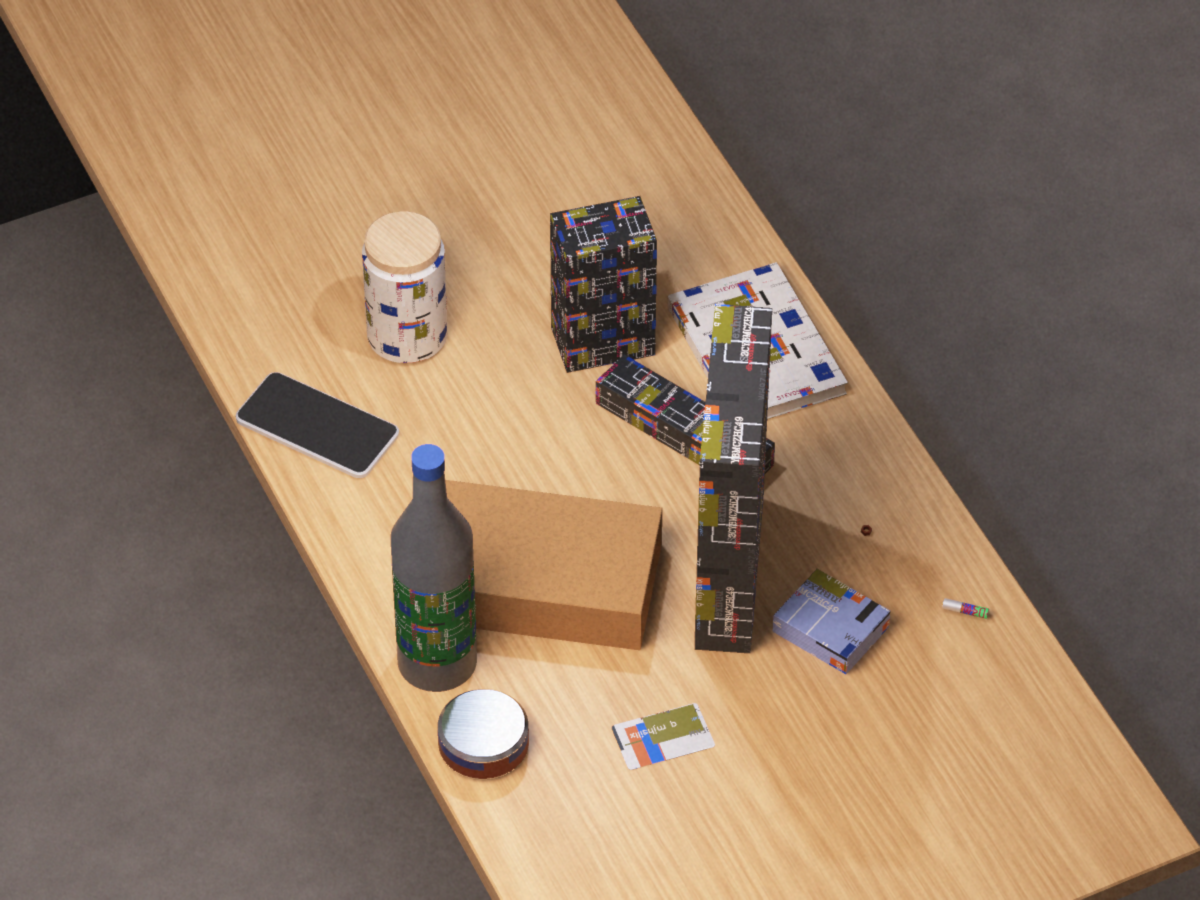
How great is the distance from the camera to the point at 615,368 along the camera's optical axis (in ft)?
14.107

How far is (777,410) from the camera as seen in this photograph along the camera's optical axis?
4.304m

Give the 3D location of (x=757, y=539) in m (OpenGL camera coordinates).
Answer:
(0.148, -0.084, -4.068)

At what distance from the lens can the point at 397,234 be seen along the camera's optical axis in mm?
4265

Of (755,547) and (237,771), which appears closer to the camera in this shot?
(755,547)

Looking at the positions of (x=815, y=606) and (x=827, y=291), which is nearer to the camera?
(x=815, y=606)

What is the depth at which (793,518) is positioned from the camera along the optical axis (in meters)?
4.222

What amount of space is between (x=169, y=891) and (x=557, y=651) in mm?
884

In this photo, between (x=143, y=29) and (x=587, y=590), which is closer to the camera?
(x=587, y=590)

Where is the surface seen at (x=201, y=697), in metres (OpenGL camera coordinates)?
(-0.461, -0.286, -4.996)

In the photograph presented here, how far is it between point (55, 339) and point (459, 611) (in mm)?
1481

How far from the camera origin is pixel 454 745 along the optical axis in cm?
400.1

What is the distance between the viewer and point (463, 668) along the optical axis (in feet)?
13.368

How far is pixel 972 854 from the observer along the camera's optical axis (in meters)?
3.966

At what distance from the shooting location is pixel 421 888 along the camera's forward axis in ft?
15.827

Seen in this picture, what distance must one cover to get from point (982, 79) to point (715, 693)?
1.763 meters

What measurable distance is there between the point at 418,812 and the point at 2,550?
0.633 meters
